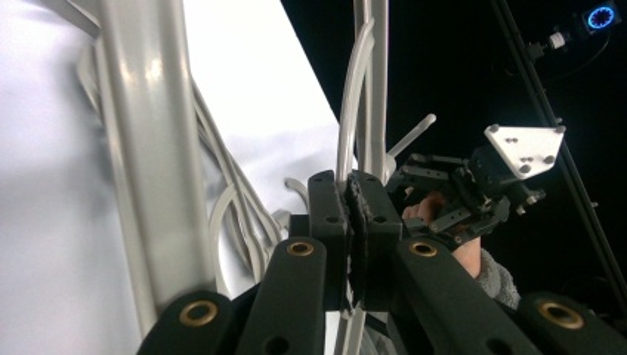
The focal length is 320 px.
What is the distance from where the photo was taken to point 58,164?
0.582 feet

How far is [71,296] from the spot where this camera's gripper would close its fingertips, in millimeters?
152

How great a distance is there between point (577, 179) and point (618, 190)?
5.27 inches

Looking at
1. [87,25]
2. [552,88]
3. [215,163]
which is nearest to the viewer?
[87,25]

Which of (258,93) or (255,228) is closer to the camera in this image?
(255,228)

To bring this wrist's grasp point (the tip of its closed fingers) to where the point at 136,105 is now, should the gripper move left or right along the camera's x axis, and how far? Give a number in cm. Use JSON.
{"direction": "left", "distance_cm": 4.2}

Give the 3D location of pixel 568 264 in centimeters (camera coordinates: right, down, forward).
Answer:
(92.2, 31.4, 113.9)

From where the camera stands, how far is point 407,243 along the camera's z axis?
7.5 cm

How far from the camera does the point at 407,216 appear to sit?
0.35 m

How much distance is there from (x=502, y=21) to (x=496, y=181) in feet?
3.41

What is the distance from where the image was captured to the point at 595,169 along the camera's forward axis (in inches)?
41.85

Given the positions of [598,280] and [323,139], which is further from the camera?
[598,280]

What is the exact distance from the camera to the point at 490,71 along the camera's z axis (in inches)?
43.43

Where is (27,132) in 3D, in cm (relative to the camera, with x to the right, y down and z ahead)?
(-15.4, -2.4, 17.1)

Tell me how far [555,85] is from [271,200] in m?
1.17

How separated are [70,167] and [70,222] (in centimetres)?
3.2

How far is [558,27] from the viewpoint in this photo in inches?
39.52

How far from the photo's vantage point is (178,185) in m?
0.06

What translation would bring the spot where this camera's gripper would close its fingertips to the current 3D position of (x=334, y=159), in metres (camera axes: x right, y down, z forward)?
(0.022, -0.031, 0.338)

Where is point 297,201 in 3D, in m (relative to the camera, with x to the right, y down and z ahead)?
(-0.015, 0.027, 0.345)

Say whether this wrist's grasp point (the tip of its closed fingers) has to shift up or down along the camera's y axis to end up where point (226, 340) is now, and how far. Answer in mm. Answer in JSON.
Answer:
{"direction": "down", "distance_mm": 20}

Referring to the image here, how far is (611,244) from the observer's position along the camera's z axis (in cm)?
108.4

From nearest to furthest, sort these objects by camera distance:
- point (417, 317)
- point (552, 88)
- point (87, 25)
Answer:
point (417, 317) < point (87, 25) < point (552, 88)

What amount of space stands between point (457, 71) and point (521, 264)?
76.9 centimetres

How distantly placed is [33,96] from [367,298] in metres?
0.21

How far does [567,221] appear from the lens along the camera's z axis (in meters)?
1.11

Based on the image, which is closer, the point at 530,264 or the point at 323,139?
the point at 323,139
